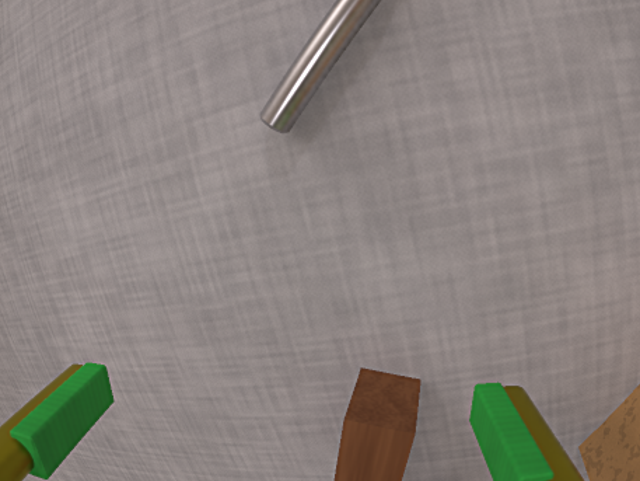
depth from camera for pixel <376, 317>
0.139 m

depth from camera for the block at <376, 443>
0.119 m

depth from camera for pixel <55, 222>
0.166 m

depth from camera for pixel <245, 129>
0.133 m

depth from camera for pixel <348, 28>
0.108 m

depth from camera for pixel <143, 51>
0.135 m

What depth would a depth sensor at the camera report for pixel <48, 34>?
0.144 m

